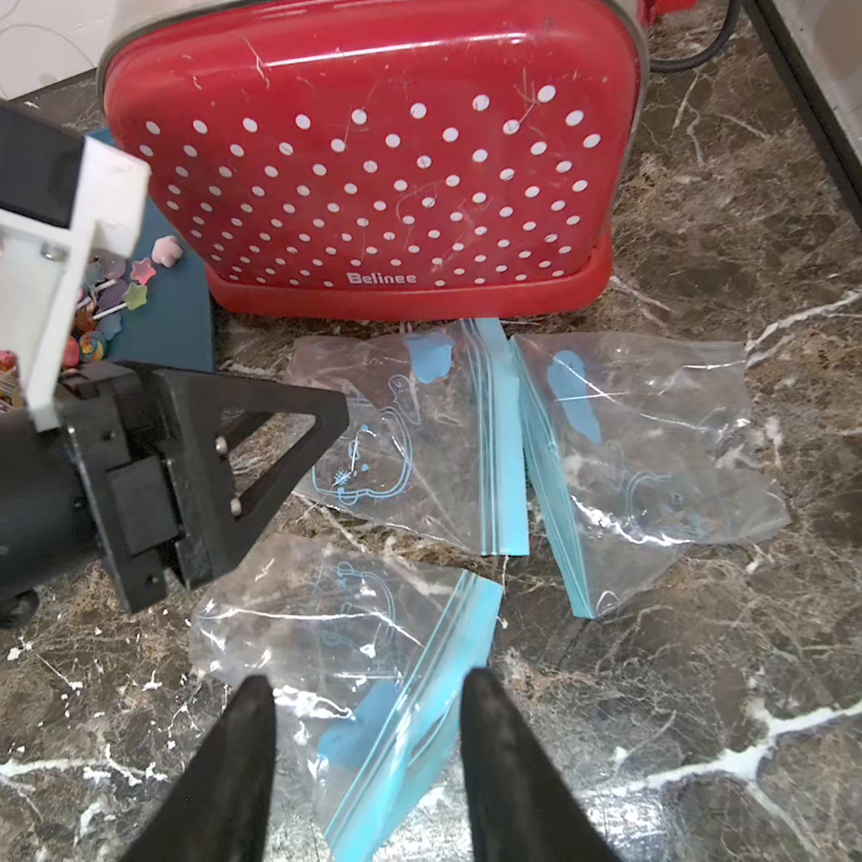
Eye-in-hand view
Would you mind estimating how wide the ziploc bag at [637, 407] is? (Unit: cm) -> 12.9 cm
